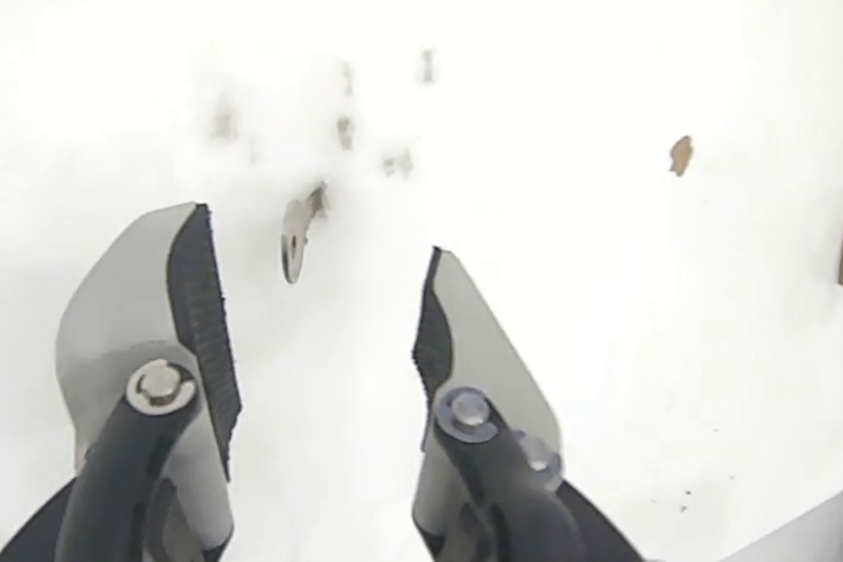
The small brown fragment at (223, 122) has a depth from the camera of 5.7 inches.
